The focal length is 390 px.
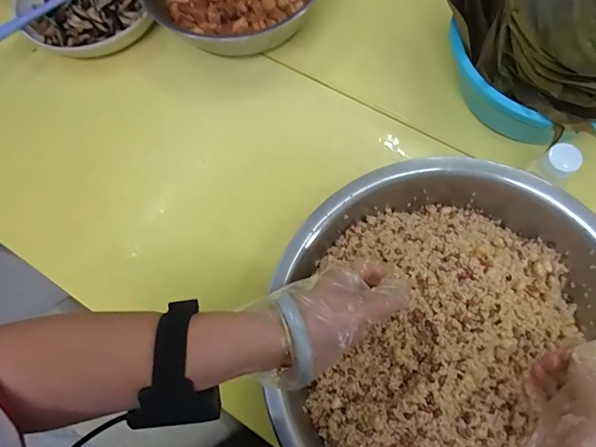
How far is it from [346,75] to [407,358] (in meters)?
0.524

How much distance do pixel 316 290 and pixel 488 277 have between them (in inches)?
8.21

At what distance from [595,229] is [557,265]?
2.46 inches

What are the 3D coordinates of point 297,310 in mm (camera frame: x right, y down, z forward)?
(1, 66, 298)

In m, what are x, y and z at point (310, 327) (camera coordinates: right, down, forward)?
(0.011, 0.077, 0.290)

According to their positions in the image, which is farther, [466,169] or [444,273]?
[466,169]

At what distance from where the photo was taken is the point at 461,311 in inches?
14.96

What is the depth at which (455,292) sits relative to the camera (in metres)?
0.389

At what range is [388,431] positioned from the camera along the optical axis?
0.375m

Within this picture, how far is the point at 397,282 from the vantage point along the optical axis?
352 mm

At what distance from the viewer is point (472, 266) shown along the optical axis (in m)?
0.407

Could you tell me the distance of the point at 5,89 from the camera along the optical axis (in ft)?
3.144

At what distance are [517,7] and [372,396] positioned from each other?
0.558m

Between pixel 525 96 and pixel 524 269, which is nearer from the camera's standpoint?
pixel 524 269

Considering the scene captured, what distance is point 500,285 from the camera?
1.335ft

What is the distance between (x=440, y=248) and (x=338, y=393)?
0.649 ft

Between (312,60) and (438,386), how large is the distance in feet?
1.911

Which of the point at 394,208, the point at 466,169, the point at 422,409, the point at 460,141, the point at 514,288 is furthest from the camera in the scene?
the point at 460,141

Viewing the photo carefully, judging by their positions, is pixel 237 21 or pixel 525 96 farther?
pixel 237 21

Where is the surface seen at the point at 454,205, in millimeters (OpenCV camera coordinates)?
(211, -23, 510)

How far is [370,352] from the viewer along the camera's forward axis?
420mm

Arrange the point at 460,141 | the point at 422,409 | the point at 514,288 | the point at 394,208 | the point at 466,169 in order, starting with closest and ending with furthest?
the point at 422,409
the point at 514,288
the point at 466,169
the point at 394,208
the point at 460,141

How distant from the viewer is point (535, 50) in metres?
0.538
